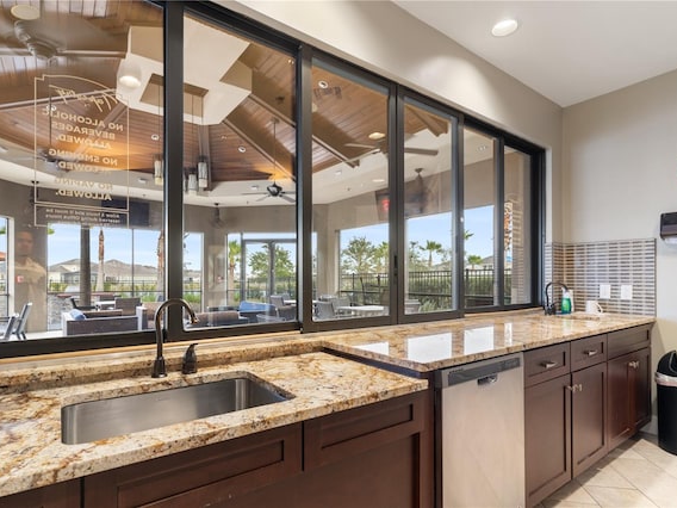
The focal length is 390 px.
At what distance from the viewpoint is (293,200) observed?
86.2 inches

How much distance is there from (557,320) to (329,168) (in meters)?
2.34

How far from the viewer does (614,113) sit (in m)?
3.51

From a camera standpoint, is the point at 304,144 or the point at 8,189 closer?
the point at 8,189

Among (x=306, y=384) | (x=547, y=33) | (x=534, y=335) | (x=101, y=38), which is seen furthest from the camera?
(x=547, y=33)

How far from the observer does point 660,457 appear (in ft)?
9.12

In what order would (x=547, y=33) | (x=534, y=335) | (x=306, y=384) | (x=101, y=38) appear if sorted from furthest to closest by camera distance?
(x=547, y=33)
(x=534, y=335)
(x=101, y=38)
(x=306, y=384)

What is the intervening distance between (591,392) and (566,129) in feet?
8.42

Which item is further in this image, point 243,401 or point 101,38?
point 101,38

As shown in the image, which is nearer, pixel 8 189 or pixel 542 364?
pixel 8 189

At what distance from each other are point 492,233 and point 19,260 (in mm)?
3362

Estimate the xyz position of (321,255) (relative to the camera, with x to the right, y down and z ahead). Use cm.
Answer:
(-14, 1, 300)

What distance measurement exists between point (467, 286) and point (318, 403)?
2406 millimetres

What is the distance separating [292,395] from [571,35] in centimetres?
297

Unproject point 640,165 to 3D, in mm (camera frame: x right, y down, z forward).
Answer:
(2530, -745, 3340)

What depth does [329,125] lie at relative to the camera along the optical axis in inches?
131

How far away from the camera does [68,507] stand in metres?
0.80

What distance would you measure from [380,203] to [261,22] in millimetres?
1397

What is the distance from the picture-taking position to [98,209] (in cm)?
157

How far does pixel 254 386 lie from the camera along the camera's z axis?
152cm

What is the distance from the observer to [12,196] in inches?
57.1

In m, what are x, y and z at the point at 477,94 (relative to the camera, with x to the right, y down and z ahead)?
(1.02, -1.18, 2.90)

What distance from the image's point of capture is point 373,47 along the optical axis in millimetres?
2231
